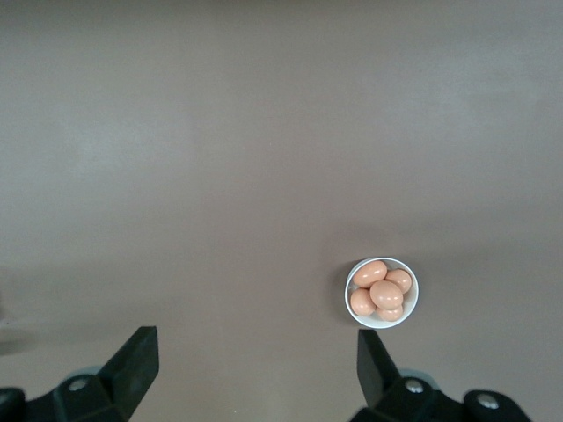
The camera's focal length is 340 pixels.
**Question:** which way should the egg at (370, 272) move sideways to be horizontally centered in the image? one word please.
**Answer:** left

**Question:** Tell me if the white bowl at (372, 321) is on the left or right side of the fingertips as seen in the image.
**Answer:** right

